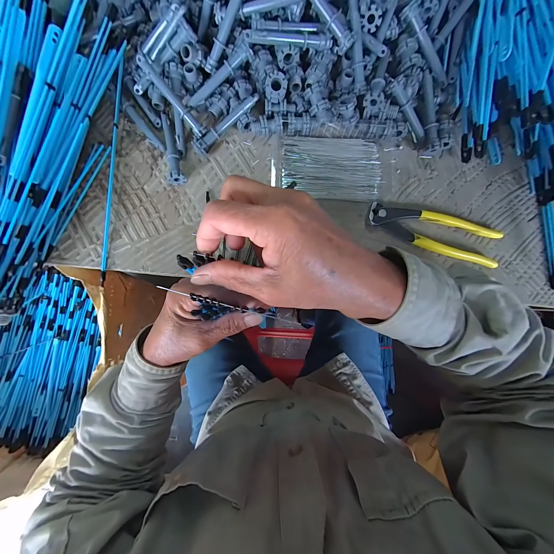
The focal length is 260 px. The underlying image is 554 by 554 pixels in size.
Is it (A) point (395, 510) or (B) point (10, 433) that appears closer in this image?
(A) point (395, 510)

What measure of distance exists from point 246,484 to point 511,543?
17.8 centimetres

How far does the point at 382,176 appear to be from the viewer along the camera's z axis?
324 mm

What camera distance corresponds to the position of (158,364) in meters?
0.236

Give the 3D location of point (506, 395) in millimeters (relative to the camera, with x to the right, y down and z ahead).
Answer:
(185, 95, 206)

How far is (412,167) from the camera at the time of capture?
331 millimetres

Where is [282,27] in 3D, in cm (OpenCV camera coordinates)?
(0.7, -27.4, 28.0)

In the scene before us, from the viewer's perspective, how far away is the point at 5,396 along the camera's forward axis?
0.459m

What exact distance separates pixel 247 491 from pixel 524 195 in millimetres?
459

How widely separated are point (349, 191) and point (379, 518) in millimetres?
316

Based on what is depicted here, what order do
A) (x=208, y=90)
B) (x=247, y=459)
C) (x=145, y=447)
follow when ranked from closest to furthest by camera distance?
(x=247, y=459) < (x=145, y=447) < (x=208, y=90)

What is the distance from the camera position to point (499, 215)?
0.328m

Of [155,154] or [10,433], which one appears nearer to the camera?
[155,154]

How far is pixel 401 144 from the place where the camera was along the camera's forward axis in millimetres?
333

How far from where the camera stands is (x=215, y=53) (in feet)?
0.959

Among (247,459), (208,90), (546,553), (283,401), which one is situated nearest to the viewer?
(546,553)

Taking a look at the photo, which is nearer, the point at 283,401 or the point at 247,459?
the point at 247,459

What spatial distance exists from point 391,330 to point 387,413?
1.316 ft

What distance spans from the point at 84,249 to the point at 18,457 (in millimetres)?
479

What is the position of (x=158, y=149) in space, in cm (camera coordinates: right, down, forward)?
(-14.7, -15.9, 31.8)

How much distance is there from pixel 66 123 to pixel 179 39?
153 millimetres

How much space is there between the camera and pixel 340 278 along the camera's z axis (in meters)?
0.154

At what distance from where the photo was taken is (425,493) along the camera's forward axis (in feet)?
0.613
